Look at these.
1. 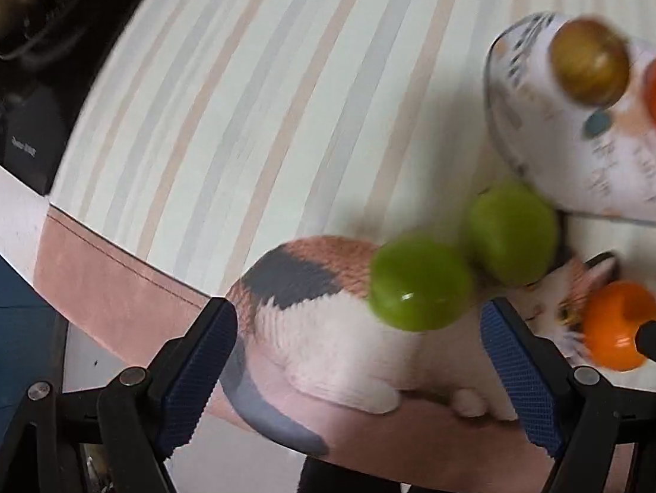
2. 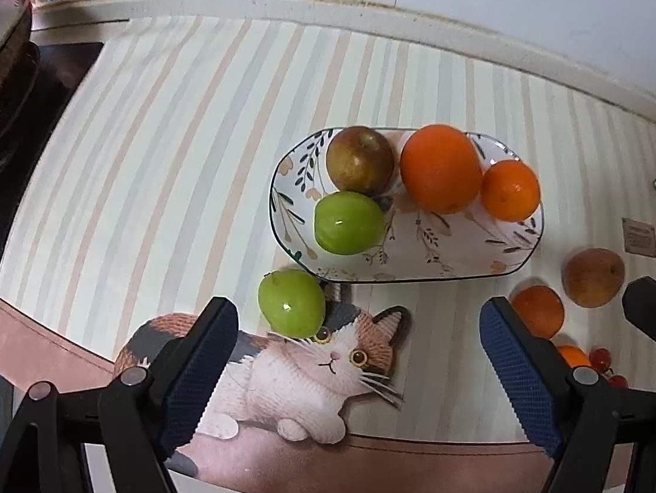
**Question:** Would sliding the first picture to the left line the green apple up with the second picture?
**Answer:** yes

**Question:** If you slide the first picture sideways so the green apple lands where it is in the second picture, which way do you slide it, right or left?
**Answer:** left

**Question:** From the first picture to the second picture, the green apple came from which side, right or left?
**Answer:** right

